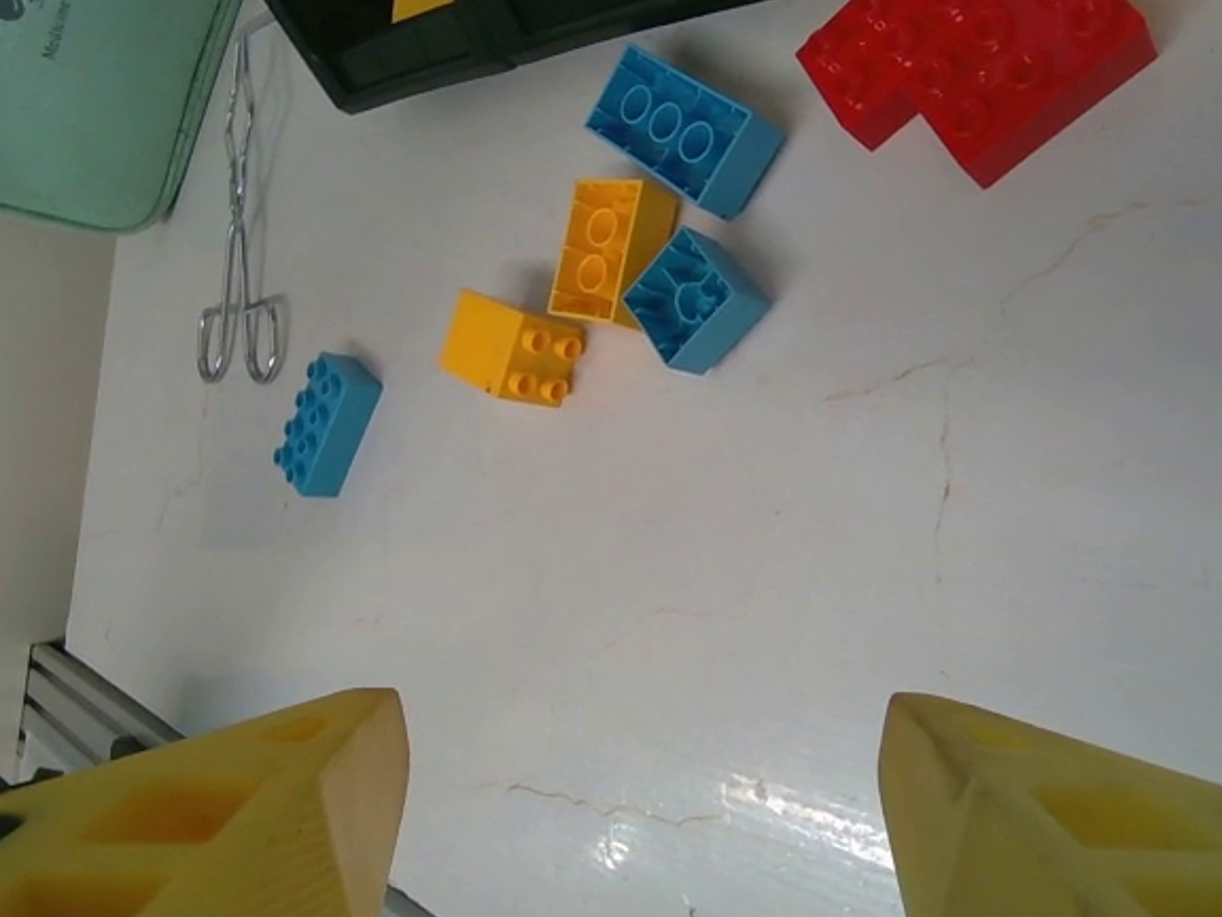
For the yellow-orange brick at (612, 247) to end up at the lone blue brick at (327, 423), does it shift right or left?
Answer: left
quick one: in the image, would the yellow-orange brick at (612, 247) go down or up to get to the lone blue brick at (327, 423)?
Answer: down
